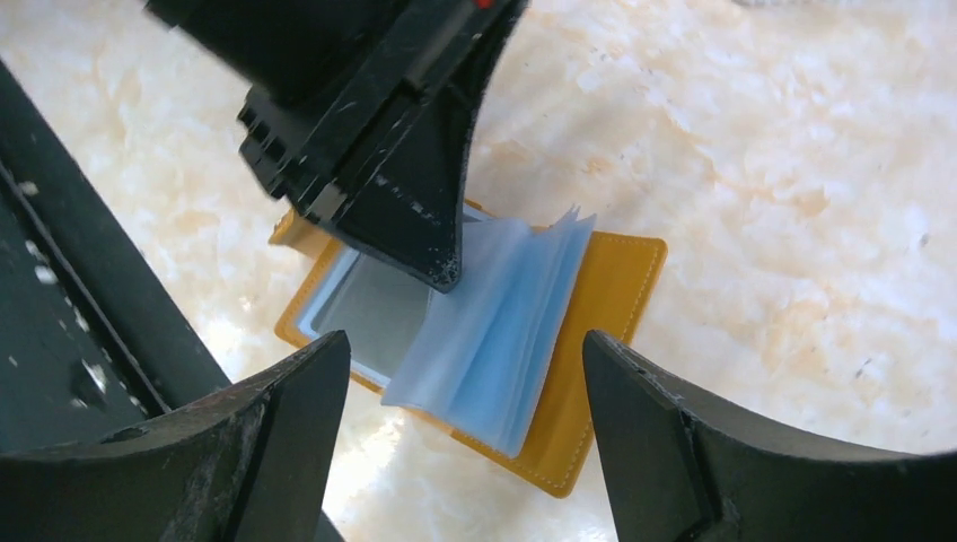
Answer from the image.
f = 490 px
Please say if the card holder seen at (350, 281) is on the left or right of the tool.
left
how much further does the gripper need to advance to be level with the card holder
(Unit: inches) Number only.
2.6
